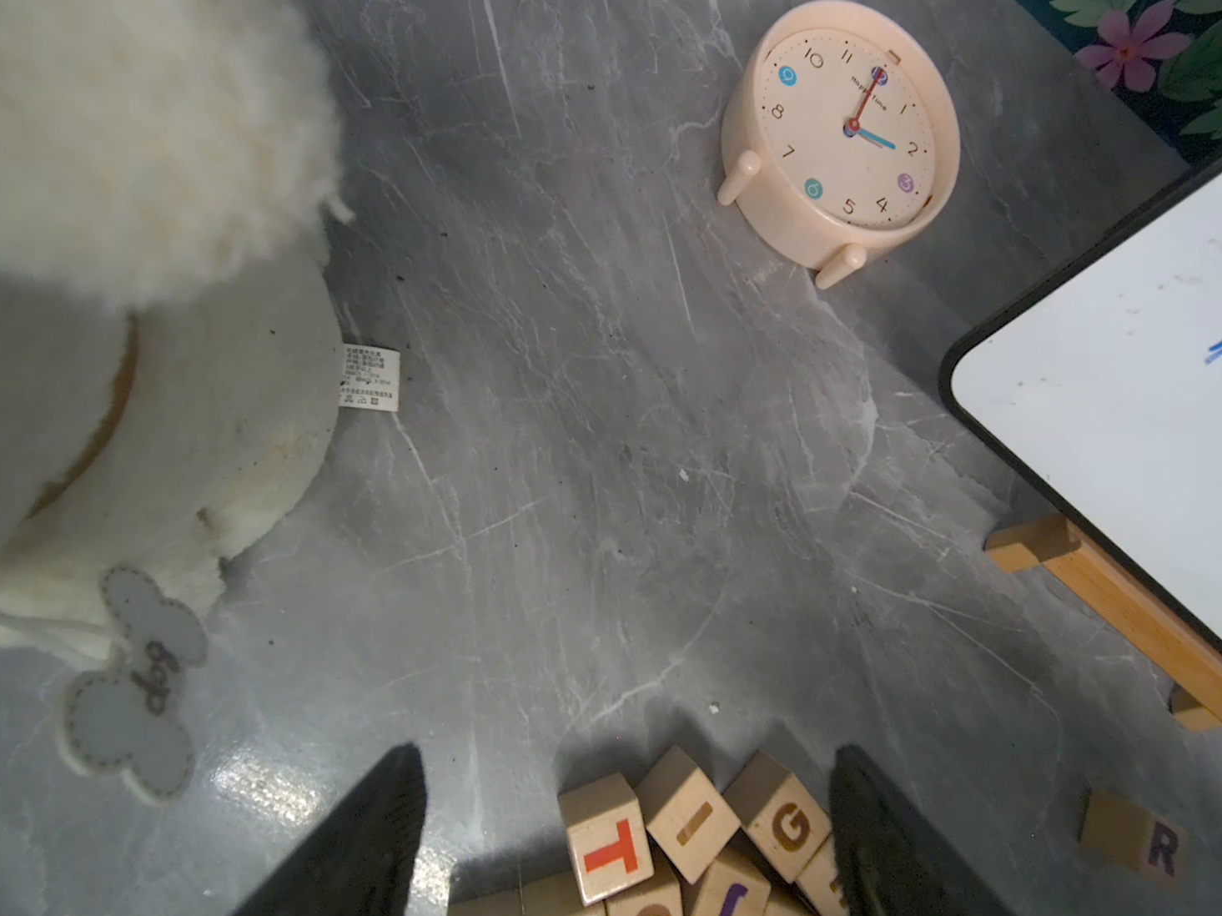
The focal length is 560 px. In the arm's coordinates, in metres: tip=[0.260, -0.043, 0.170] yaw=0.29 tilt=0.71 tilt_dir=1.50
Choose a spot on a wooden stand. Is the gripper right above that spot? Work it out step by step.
Wooden stand: pixel (1144, 639)
Where the gripper would land: (533, 650)
Offset right in the picture ≈ 0.288 m
Offset up in the picture ≈ 0.001 m
Picture right, in the arm's axes = (cos(yaw), sin(yaw)) = (cos(0.29), sin(0.29)) = (0.958, 0.286)
Picture up, in the arm's axes = (-sin(yaw), cos(yaw)) = (-0.286, 0.958)
Move = offset right · picture right + offset up · picture up = 0.288 · (0.958, 0.286) + 0.001 · (-0.286, 0.958) = (0.276, 0.083) m
New position = tip + move = (0.260, -0.043) + (0.276, 0.083) = (0.536, 0.040) m
Length of the move = √(0.276² + 0.083²) = 0.288 m
Lined up (within 0.02 m)? 0.288 ≥ 0.02, so no
